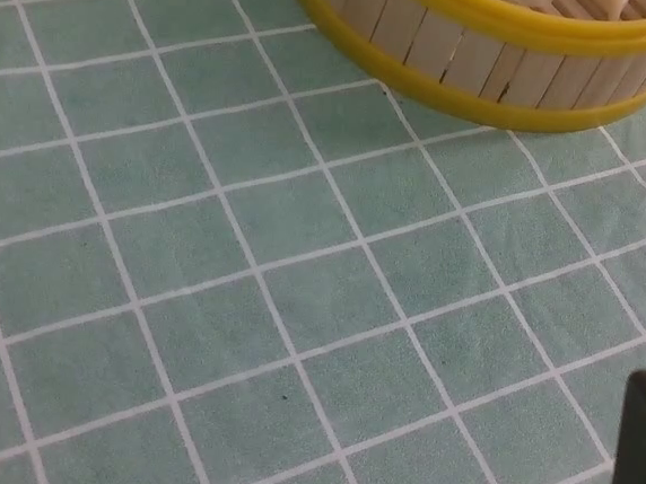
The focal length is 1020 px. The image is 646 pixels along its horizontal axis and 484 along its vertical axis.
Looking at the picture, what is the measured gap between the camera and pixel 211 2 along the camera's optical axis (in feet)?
1.558

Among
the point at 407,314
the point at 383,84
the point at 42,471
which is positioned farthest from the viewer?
the point at 383,84

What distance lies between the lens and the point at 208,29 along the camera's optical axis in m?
0.465

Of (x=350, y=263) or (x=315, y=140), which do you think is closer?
(x=350, y=263)

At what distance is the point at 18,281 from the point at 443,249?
0.169 metres

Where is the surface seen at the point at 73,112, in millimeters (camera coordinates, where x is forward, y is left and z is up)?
(422, 103, 54)

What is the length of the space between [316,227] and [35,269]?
111 millimetres

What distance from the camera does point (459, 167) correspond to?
0.452 meters

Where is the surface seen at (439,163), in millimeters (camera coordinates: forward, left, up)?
(451, -52, 35)

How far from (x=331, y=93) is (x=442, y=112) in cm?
5.3

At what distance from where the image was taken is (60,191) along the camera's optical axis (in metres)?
0.400

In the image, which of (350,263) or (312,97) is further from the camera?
(312,97)

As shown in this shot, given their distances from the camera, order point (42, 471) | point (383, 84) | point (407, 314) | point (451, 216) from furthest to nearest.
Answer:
point (383, 84)
point (451, 216)
point (407, 314)
point (42, 471)

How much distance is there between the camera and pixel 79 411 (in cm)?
35.4

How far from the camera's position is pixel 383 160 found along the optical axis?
17.51 inches

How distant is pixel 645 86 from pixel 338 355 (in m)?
0.207

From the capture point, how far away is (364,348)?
39.1cm

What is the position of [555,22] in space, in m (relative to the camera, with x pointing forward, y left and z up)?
(0.421, -0.097, 0.092)

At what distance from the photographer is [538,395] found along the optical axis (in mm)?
397

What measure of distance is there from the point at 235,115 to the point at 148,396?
0.136 meters

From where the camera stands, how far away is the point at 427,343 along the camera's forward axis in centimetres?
39.8

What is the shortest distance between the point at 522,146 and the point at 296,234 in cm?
12.4

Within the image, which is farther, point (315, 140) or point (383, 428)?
point (315, 140)
